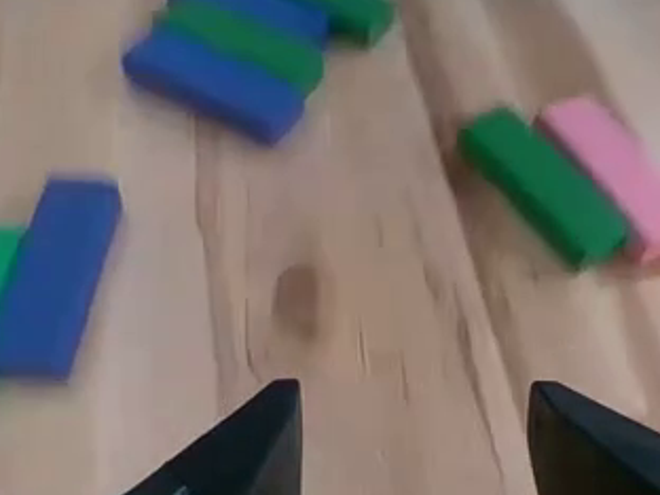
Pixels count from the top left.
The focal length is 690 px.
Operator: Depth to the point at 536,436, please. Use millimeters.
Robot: Approximately 101 millimeters.
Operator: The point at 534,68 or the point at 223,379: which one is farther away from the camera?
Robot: Farther: the point at 534,68
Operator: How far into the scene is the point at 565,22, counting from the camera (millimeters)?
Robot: Its depth is about 337 millimeters.
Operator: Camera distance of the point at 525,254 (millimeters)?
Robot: I'd say 252 millimeters.
